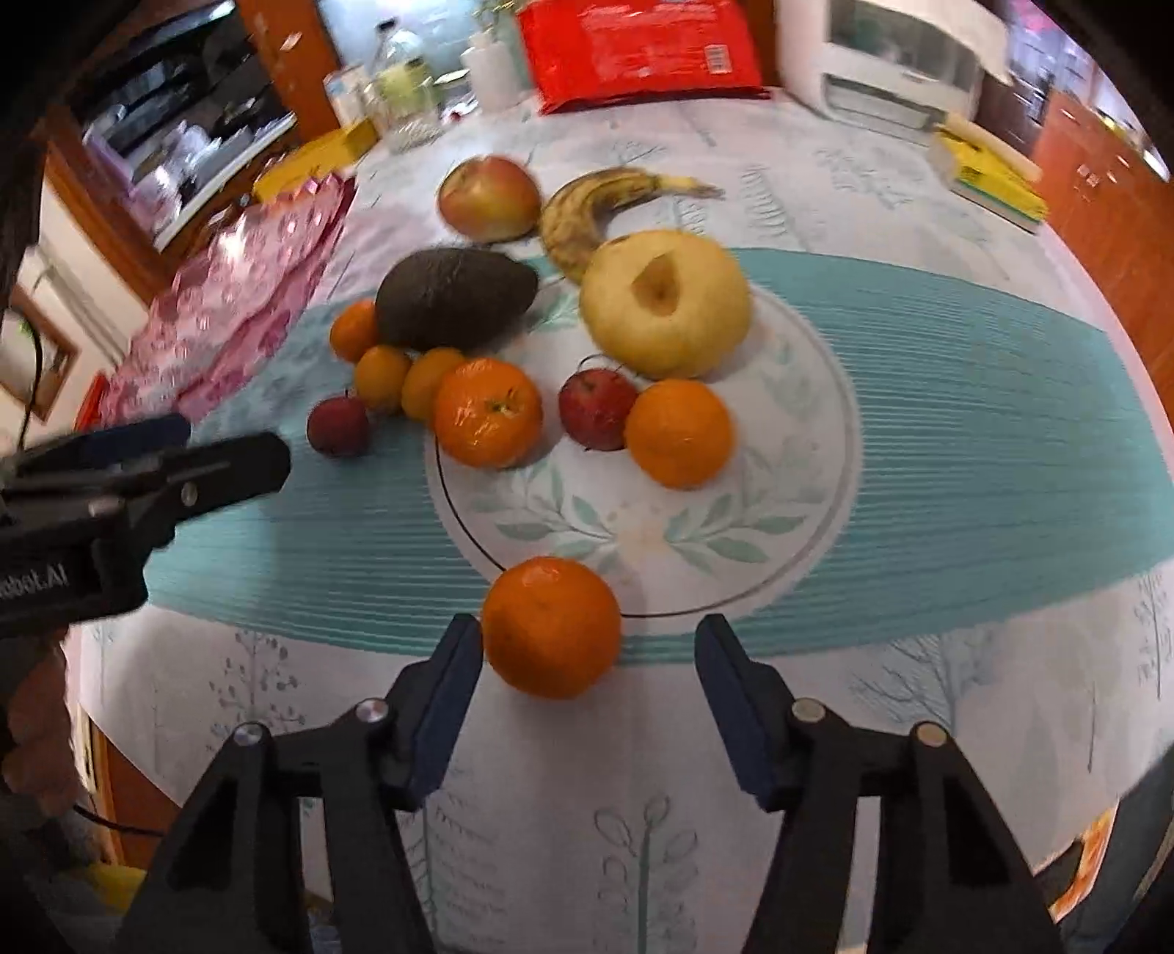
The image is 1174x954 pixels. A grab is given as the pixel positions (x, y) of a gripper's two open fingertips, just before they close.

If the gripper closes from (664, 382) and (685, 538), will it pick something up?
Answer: Yes

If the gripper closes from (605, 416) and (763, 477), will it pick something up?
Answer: No

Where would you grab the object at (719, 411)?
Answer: [[602, 444], [754, 462]]

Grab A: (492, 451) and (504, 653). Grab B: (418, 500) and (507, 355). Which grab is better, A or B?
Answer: B

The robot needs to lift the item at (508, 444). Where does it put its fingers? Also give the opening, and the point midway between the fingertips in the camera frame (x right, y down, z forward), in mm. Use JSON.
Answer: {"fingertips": [[418, 459], [552, 374]], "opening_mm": 70, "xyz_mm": [-46, -39, 190]}

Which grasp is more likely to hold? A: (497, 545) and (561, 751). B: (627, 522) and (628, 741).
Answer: A

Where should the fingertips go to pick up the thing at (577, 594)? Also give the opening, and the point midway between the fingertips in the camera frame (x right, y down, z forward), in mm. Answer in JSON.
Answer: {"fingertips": [[508, 714], [613, 554]], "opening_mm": 68, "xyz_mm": [-10, 45, 151]}

